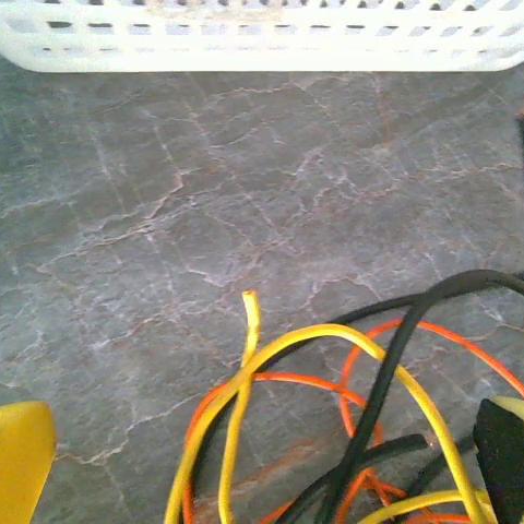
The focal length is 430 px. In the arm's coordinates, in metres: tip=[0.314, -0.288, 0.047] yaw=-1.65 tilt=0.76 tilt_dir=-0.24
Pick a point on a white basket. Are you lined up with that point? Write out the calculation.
White basket: pixel (44, 35)
Spot straight below the gripper: (244, 414)
Error right in the image ≈ -0.059 m
Error up in the image ≈ 0.105 m
Image right, in the arm's axes = (cos(yaw), sin(yaw)) = (cos(-1.65), sin(-1.65)) = (-0.079, -0.997)
Image up, in the arm's axes = (-sin(yaw), cos(yaw)) = (0.997, -0.079)
Move = error right × image right + error up × image up = -0.059 × (-0.079, -0.997) + 0.105 × (0.997, -0.079) = (0.109, 0.051) m
Goal = tip + move = (0.314, -0.288) + (0.109, 0.051) = (0.423, -0.237) m
Distance to move = √(0.109² + 0.051²) = 0.120 m
Lined up (within 0.02 m)? 0.120 ≥ 0.02, so no
